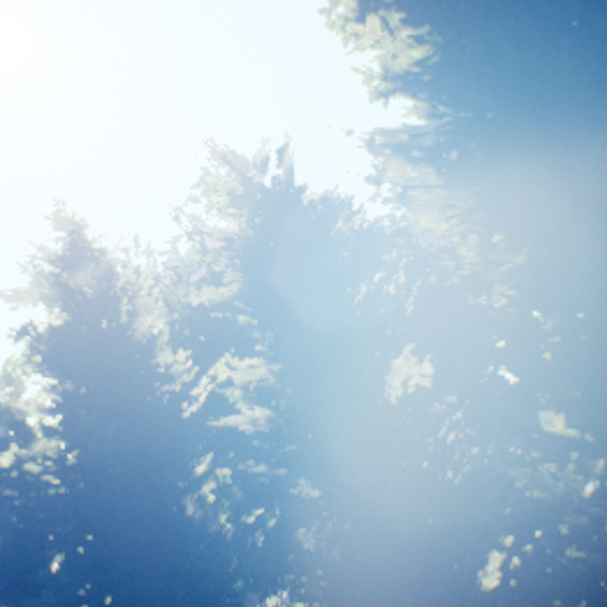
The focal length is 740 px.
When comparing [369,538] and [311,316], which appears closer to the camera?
[369,538]

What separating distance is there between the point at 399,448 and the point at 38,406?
8105 millimetres

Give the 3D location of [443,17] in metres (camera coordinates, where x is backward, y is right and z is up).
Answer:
(-10.05, 1.94, 4.03)

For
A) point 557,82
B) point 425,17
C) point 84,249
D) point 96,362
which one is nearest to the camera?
point 557,82

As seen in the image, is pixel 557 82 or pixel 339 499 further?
pixel 339 499

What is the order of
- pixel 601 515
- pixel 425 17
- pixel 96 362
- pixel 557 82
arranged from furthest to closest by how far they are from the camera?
pixel 96 362 > pixel 425 17 > pixel 601 515 > pixel 557 82

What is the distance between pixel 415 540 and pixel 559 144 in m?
5.84

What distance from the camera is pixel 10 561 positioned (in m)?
16.8

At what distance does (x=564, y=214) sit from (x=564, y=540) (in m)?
4.35

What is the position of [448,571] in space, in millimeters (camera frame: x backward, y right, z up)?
(-11021, 1979, -3647)

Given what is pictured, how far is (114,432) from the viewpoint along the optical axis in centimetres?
1455

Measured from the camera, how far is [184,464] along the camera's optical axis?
33461 millimetres

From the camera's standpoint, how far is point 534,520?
10590 mm

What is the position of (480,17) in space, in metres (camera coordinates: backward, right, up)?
(-10.07, 2.45, 4.03)

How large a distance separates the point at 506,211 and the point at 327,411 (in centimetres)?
481

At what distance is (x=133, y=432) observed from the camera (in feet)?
48.9

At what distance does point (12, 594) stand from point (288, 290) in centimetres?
995

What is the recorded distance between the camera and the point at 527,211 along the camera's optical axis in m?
9.13

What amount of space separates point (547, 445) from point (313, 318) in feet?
14.5

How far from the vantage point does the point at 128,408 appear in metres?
16.0

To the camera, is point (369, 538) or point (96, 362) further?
point (96, 362)

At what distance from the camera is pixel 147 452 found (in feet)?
50.3

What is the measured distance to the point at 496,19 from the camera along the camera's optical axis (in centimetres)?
1022
